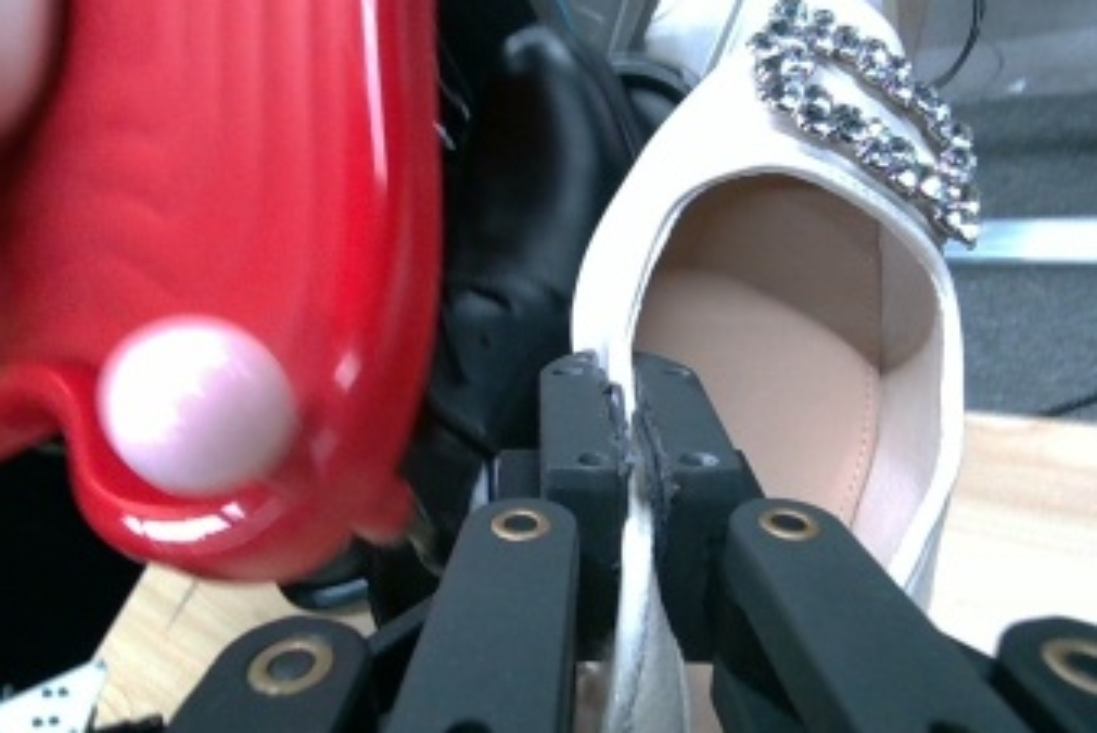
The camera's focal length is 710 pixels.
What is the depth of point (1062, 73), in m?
1.31
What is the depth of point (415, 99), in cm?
15.1
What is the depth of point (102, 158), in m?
0.22
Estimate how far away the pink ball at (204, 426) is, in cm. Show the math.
Physical size ≈ 3.4 cm
Edges: (159, 320), (232, 490)
Size in pixels = sqrt((232 - 159)^2 + (490 - 320)^2) = 185 px
Distance = focal length * physical size / size in pixels = 710 * 3.4 / 185 = 13.0 cm
